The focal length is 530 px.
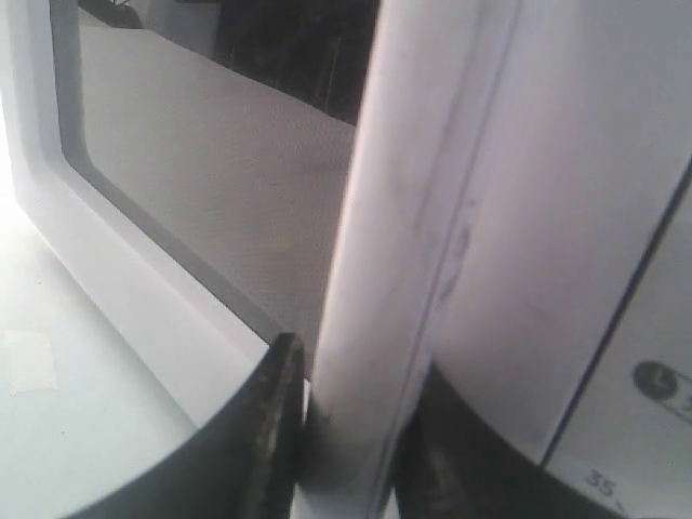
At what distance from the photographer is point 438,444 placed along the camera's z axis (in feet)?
0.24

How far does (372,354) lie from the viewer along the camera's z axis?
86 millimetres

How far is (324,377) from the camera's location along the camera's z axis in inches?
3.68

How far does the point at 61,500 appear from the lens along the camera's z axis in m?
0.20

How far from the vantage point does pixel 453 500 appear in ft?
0.21

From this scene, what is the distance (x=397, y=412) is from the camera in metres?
0.09
